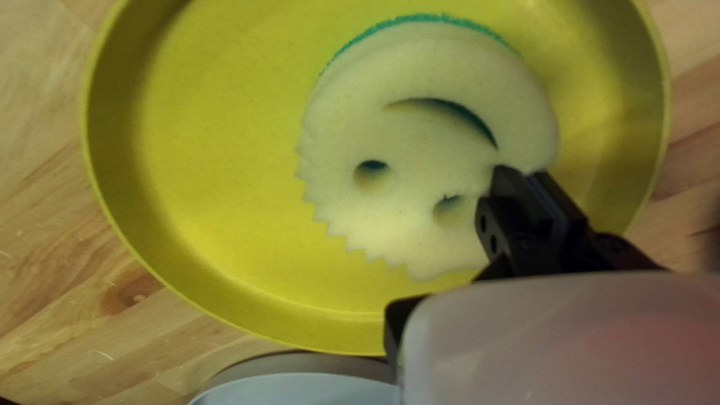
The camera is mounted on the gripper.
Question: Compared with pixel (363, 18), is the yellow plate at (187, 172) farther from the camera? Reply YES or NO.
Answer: YES.

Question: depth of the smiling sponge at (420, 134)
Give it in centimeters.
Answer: 14.4

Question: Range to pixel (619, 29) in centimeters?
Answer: 14.9

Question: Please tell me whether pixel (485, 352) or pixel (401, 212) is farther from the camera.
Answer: pixel (401, 212)

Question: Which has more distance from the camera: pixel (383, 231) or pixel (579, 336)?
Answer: pixel (383, 231)

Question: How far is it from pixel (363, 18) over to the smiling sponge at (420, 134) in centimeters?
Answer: 5.2

